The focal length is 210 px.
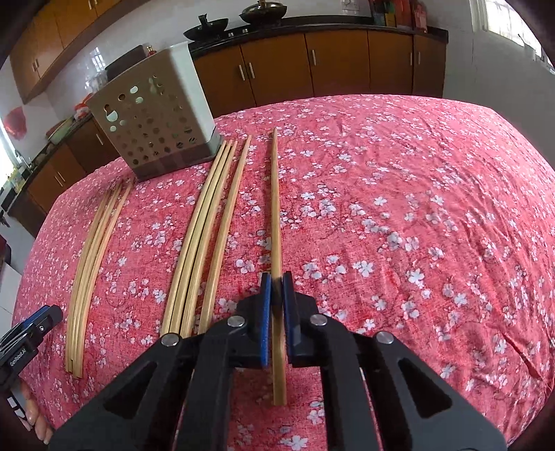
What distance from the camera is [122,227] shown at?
0.194 m

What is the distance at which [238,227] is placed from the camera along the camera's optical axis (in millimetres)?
160

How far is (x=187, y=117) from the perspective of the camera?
186 mm

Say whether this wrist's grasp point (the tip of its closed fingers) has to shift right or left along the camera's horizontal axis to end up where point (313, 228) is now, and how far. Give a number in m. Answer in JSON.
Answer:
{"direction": "right", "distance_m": 0.024}

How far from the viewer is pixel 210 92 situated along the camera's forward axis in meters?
1.048

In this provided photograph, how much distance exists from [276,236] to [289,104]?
24.5 cm

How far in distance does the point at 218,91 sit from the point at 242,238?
124.7cm

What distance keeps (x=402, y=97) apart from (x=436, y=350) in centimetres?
38.4

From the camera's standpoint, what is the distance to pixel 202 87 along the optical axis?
1015 mm

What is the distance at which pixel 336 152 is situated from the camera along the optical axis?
19.9cm

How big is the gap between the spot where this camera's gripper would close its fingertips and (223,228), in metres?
0.059

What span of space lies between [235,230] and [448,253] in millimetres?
157

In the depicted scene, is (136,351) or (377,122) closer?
(136,351)

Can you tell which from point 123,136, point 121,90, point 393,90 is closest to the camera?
point 121,90

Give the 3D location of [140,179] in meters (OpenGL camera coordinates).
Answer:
(-0.183, 0.062, -0.241)

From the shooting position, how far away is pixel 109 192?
0.252 meters

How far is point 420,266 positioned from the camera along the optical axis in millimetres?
113

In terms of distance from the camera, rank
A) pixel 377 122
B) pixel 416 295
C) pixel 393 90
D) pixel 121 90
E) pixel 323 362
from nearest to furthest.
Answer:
pixel 323 362
pixel 416 295
pixel 121 90
pixel 377 122
pixel 393 90

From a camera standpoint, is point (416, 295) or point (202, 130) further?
point (202, 130)

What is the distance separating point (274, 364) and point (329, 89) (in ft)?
4.677

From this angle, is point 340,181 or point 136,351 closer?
point 136,351

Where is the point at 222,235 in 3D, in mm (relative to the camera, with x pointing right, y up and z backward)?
(-40, -7, -152)

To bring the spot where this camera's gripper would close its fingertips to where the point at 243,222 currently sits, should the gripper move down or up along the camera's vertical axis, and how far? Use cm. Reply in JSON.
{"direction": "up", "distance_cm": 3.9}

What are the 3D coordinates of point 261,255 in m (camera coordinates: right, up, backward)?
(-0.010, -0.020, -0.142)

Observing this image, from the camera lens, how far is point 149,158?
0.220 meters

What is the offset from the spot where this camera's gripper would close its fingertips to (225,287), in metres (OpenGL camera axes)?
(-0.034, -0.004, -0.002)

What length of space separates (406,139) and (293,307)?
0.224 meters
